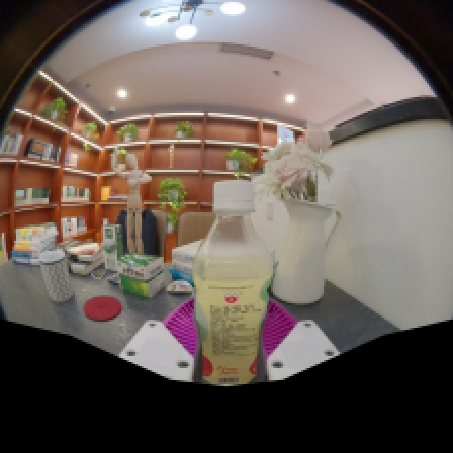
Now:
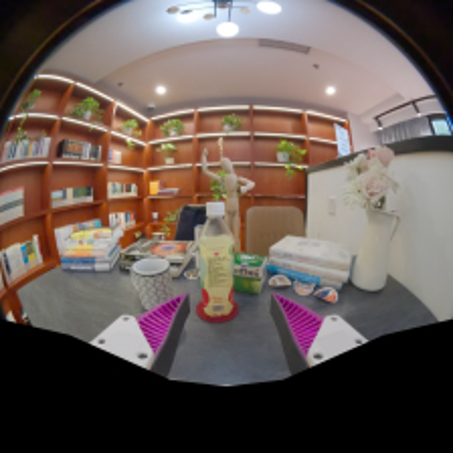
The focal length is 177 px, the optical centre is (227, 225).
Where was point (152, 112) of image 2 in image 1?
[112, 116]
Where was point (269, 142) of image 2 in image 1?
[221, 150]
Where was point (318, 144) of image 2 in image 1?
hidden
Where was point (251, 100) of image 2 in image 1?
[207, 107]
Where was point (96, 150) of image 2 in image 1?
[55, 152]
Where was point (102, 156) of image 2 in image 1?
[60, 158]
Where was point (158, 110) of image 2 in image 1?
[118, 114]
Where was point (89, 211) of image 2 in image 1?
[45, 213]
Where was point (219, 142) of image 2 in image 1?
[170, 149]
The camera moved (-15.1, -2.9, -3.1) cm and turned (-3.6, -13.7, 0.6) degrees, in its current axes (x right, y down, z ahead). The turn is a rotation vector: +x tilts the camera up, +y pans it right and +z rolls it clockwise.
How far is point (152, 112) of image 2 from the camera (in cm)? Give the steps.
Same point in image 1: (112, 116)
Lens distortion: too large to triangulate
Depth by eye ≈ 222.2 cm
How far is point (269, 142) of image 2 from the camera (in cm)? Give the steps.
Same point in image 1: (221, 150)
Lens distortion: too large to triangulate
Depth by eye ≈ 226.2 cm
